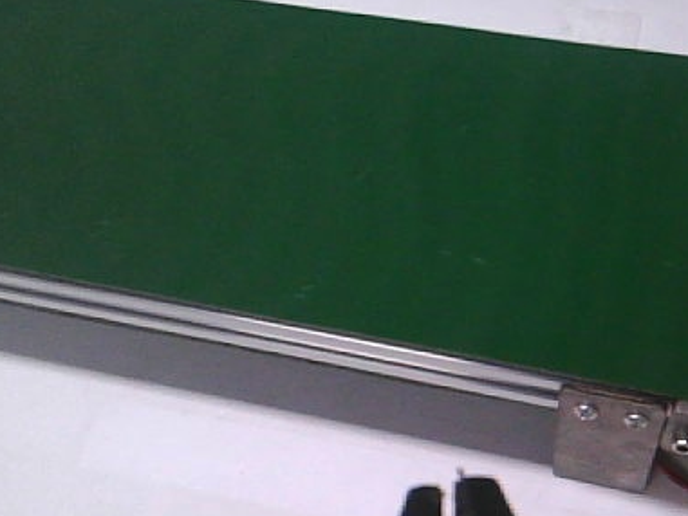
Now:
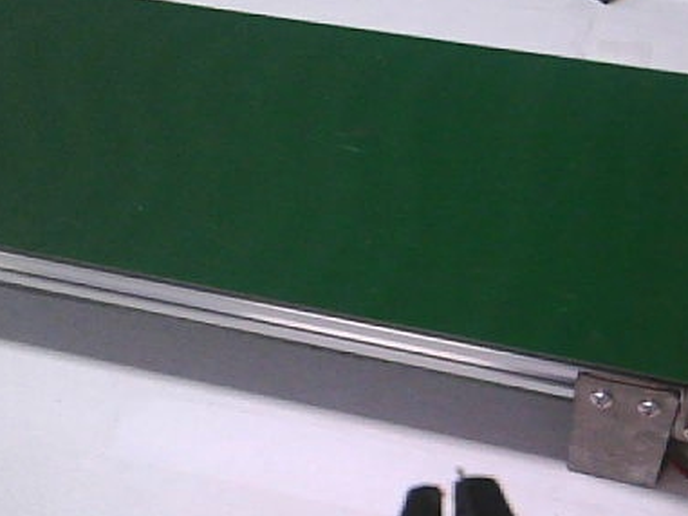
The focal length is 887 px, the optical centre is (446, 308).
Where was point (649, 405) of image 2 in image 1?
[635, 417]
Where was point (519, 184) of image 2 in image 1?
[499, 181]
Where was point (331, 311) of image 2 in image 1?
[302, 323]
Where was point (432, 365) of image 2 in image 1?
[412, 375]
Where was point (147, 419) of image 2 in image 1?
[119, 428]
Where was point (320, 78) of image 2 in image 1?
[289, 65]
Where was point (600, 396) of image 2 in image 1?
[584, 408]
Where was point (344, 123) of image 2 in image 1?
[314, 115]
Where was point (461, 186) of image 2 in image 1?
[438, 184]
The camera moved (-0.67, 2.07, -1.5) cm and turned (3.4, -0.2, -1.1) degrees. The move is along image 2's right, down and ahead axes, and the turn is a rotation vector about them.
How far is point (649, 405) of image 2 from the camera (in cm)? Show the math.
Same point in image 1: (635, 417)
Lens distortion: small
Corrected for the turn = (635, 417) rotated by (-3.4, 0.2, 1.1) degrees = (637, 475)
Parallax in y = 475 − 405 = 70 px
Pixels from centre = 475 − 308 = 167 px
Depth = (focal length × move down − pixels from centre × move ahead) / parallax = (887 × 2.07 − 167 × (-1.5)) / 70 = (1836.09 − (-250.5)) / 70 = 2086.59 / 70 = 29.8 cm
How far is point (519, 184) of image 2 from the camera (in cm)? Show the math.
Same point in image 1: (499, 181)
Lens distortion: small
Corrected for the turn = (499, 181) rotated by (-3.4, 0.2, 1.1) degrees = (504, 235)
Parallax in y = 235 − 184 = 51 px
Pixels from centre = 235 − 308 = -73 px
Depth = (focal length × move down − pixels from centre × move ahead) / parallax = (887 × 2.07 − (-73) × (-1.5)) / 51 = (1836.09 − 109.5) / 51 = 1726.59 / 51 = 33.9 cm
